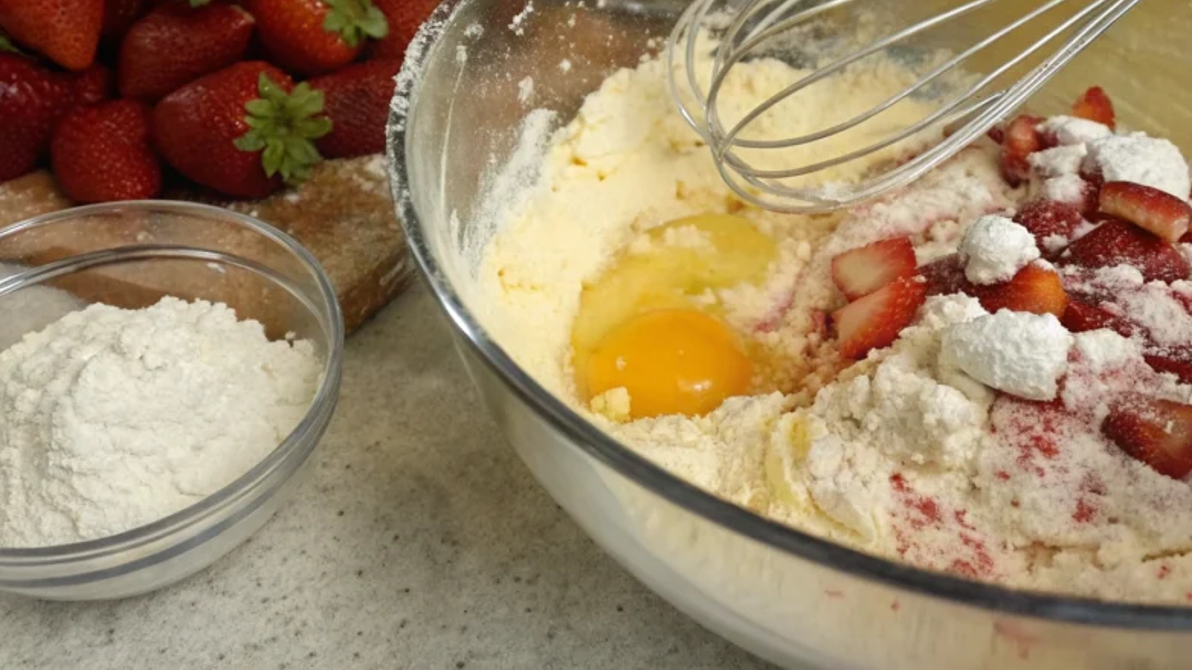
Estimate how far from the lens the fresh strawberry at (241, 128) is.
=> 16.9 in.
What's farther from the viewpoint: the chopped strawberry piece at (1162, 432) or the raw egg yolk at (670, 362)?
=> The raw egg yolk.
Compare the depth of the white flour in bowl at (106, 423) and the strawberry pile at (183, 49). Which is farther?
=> The strawberry pile.
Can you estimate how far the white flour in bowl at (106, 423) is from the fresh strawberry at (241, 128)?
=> 4.3 in.
